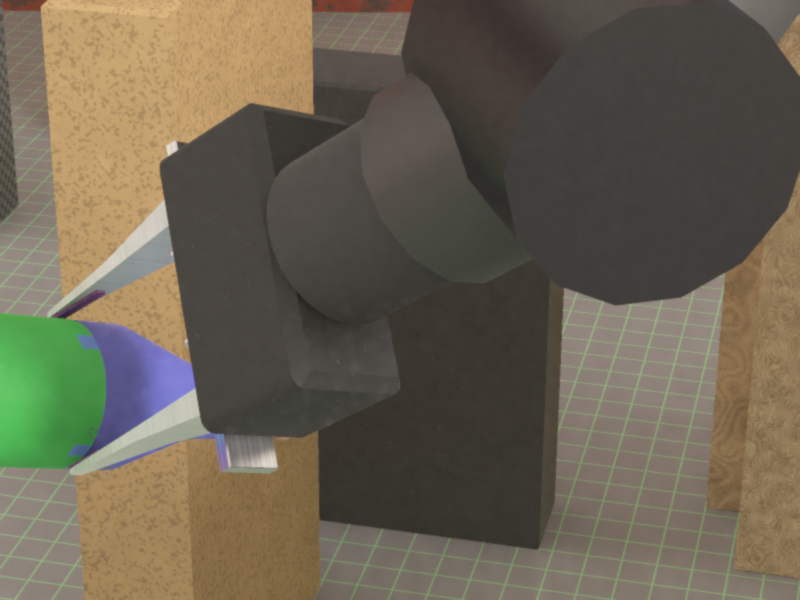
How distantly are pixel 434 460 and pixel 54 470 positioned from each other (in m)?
0.484

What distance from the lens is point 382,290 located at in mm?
721

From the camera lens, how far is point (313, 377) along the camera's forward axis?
0.730 metres

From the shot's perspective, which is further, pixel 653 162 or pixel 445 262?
pixel 445 262

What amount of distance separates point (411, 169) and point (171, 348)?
44.26 inches

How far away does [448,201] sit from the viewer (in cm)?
67.5

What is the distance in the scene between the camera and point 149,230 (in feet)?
2.660

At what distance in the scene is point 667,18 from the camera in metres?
0.609

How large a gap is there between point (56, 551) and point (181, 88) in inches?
34.55

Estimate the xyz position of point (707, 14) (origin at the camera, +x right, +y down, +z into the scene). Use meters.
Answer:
(0.087, -0.081, 0.612)

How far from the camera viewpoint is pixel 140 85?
5.520 feet

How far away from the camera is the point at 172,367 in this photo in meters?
0.879

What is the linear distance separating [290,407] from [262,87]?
47.43 inches

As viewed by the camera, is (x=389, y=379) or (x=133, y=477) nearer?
(x=389, y=379)

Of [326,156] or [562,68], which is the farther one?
[326,156]

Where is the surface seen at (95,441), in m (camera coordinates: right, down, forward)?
(-0.120, 0.056, 0.848)

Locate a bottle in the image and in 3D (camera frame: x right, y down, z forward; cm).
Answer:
(79, 389), at (-12.4, 3.5, 83.5)

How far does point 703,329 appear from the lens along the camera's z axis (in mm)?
2916
